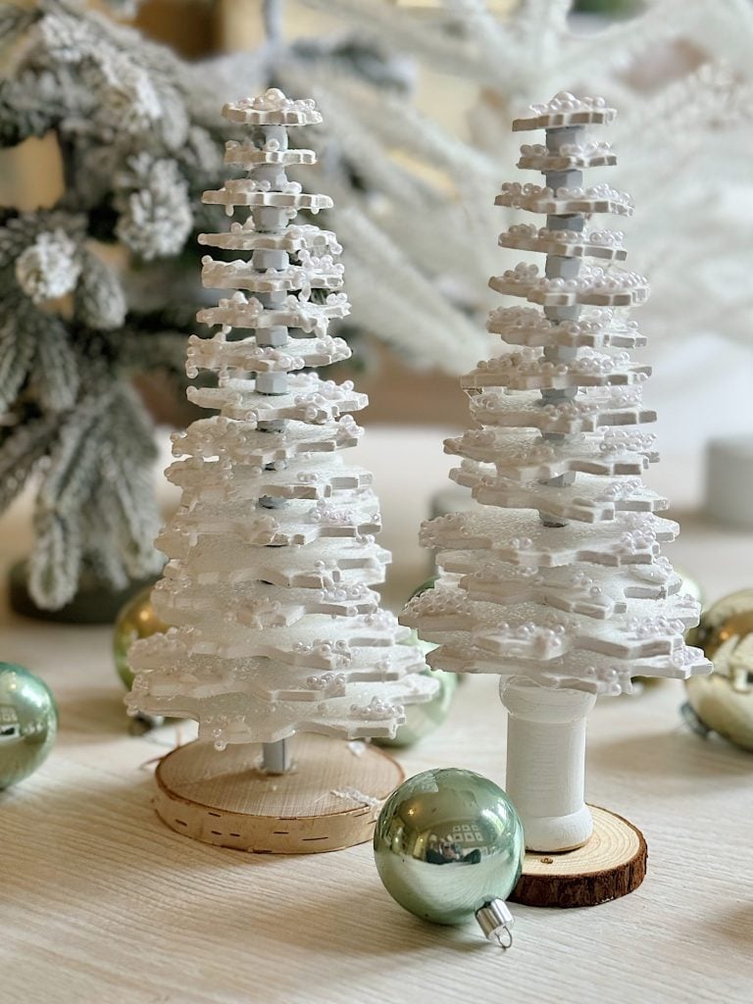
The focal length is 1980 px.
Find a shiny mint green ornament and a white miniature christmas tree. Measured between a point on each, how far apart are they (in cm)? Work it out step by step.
Shiny mint green ornament: at (450, 849), depth ≈ 53.2 cm
White miniature christmas tree: at (557, 491), depth ≈ 55.4 cm
Difference across the image ≈ 10.1 cm
Depth difference = 55.4 - 53.2 = 2.2 cm
Total distance = √(difference across the image² + depth difference²) = √(10.1² + 2.2²) = 10.3 cm
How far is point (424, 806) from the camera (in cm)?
53.8
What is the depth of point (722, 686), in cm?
65.2
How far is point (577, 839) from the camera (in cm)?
57.9
